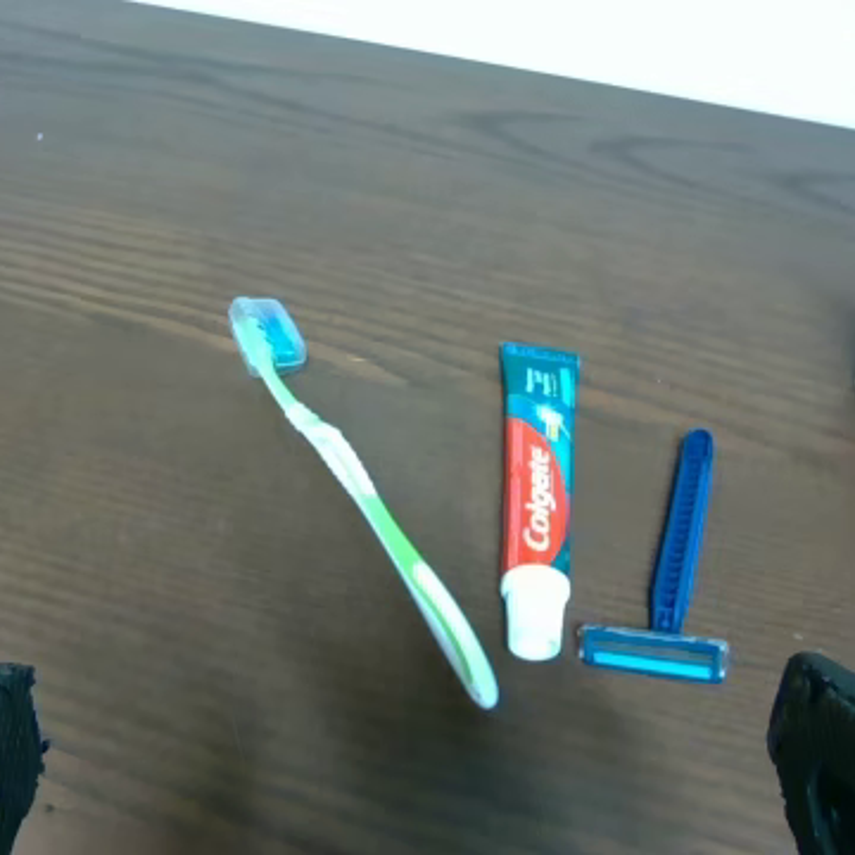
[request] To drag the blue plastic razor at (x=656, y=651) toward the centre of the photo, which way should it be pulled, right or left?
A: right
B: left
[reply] B
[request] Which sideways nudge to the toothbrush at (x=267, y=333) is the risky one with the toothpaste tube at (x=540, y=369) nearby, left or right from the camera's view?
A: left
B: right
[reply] B
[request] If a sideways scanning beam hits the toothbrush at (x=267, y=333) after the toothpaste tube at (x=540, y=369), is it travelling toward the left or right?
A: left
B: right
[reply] A
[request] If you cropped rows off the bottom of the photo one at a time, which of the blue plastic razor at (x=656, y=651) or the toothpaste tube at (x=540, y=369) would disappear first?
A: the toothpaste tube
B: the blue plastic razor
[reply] B
